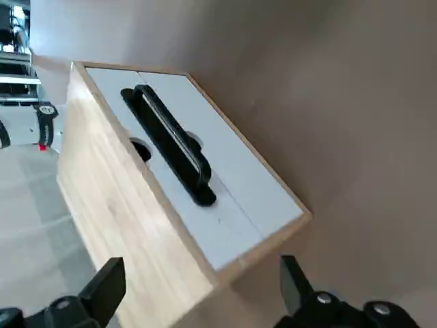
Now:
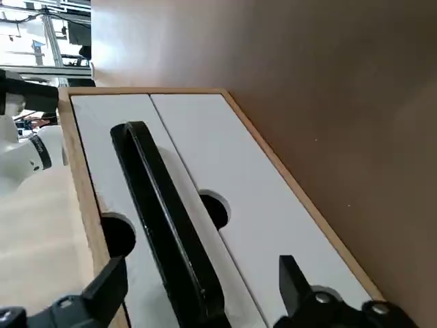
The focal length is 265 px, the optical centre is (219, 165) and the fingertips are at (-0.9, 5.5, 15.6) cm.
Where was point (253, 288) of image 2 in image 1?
[220, 177]
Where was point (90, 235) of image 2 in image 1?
[128, 147]
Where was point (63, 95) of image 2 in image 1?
[79, 67]
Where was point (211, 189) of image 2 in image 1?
[189, 131]
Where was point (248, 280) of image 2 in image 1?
[217, 174]
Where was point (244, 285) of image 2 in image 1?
[216, 177]
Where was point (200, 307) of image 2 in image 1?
[200, 174]
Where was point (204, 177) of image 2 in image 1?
[184, 124]
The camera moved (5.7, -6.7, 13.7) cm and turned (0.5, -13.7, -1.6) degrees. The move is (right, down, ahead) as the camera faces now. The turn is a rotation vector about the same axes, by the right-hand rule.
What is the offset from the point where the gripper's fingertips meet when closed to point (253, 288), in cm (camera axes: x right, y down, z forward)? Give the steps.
In image 1: (220, 177)
Lens distortion: small
With the camera's turn undone = (220, 177) rotated by (-0.5, 13.7, 1.6) degrees = (284, 181)
Disparity in y = 181 − 288 = -107 px
Pixels from centre = 181 − 165 = 16 px
Depth = (focal length × move down − pixels from centre × move ahead) / disparity = (265 × (-6.7) − 16 × 13.7) / (-107) = (-1775.5 − 219.2) / (-107) = -1994.7 / (-107) = 18.6 cm
Right of the camera = (x − centre x) × depth / focal length = (253 − 219) × 18.6 / 265 = 2.4 cm
Down from the camera = (y − centre y) × depth / focal length = (288 − 165) × 18.6 / 265 = 8.6 cm
Offset = (right, down, depth) − fingertips = (2.4, 8.6, 18.6) − (-0.9, 5.5, 15.6) = (3.3, 3.1, 3.0) cm
Between the fingers? no
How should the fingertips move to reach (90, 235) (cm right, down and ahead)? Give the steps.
In image 1: (128, 147)
Lens distortion: small
With the camera's turn undone = (128, 147) rotated by (-0.5, 13.7, 1.6) degrees = (195, 149)
Disparity in x = 195 − 90 = 105 px
Pixels from centre = 195 − 219 = -24 px
Depth = (focal length × move right − pixels from centre × move ahead) / disparity = (265 × 5.7 − (-24) × 13.7) / 105 = (1510.5 − (-328.8)) / 105 = 1839.3 / 105 = 17.5 cm
Right of the camera = (x − centre x) × depth / focal length = (90 − 219) × 17.5 / 265 = -8.5 cm
Down from the camera = (y − centre y) × depth / focal length = (235 − 165) × 17.5 / 265 = 4.6 cm
Offset = (right, down, depth) − fingertips = (-8.5, 4.6, 17.5) − (-0.9, 5.5, 15.6) = (-7.6, -0.9, 1.9) cm
Between the fingers? no
